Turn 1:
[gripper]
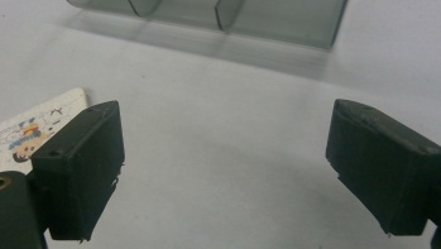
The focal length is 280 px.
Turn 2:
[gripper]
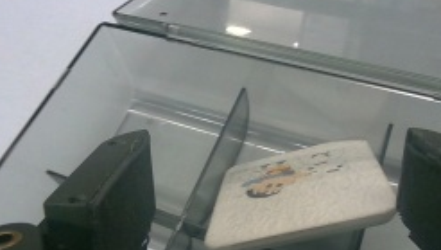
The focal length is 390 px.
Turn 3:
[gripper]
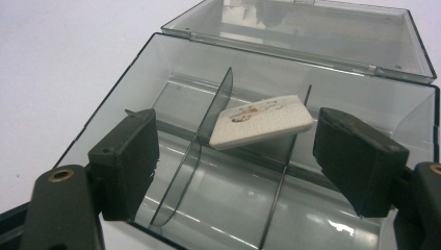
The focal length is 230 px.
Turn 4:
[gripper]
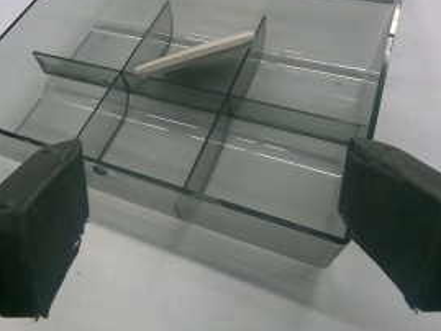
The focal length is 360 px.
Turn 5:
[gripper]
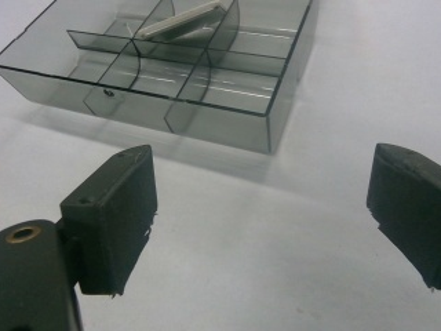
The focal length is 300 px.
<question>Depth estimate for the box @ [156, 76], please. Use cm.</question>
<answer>22.3 centimeters</answer>
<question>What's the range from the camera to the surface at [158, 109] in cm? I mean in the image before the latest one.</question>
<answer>19.2 centimeters</answer>
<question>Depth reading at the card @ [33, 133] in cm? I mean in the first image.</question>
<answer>14.7 centimeters</answer>
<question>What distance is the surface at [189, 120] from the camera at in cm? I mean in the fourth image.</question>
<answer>18.9 centimeters</answer>
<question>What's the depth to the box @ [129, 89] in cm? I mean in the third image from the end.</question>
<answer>16.2 centimeters</answer>
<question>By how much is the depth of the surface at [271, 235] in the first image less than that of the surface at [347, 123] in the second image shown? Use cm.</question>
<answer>3.7 centimeters</answer>
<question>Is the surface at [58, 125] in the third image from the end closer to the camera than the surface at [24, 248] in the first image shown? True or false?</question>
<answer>false</answer>
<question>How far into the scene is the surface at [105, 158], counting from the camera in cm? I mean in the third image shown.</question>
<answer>6.5 centimeters</answer>
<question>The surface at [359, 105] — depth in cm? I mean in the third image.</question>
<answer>15.1 centimeters</answer>
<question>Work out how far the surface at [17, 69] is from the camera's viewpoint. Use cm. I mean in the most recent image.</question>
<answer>18.5 centimeters</answer>
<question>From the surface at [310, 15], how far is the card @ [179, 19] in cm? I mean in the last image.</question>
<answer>8.1 centimeters</answer>
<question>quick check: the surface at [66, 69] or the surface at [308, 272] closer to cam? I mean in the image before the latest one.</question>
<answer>the surface at [308, 272]</answer>
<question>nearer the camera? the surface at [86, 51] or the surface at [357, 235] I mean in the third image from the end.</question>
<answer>the surface at [357, 235]</answer>
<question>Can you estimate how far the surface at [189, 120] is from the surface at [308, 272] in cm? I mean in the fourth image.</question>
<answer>9.4 centimeters</answer>
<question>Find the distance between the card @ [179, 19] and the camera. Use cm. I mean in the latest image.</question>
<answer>19.0 centimeters</answer>
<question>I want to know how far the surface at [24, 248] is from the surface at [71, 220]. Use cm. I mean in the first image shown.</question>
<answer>2.0 centimeters</answer>
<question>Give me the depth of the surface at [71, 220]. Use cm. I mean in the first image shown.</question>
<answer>6.5 centimeters</answer>
